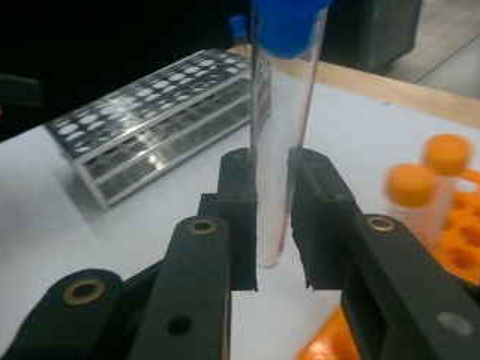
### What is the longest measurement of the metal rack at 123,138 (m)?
It's about 0.231m long.

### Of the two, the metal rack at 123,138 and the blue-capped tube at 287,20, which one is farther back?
It would be the metal rack.

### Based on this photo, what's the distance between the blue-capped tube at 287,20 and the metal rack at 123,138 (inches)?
They're about 11.8in apart.

